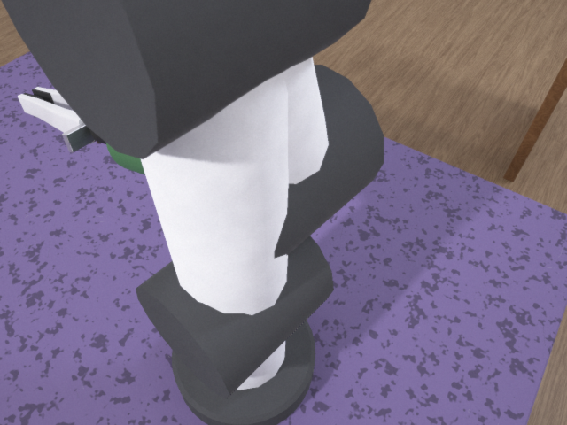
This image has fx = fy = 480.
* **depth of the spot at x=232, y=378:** 30.7 centimetres.
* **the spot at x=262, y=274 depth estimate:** 28.1 centimetres.
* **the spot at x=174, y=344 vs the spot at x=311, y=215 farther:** The spot at x=174, y=344.
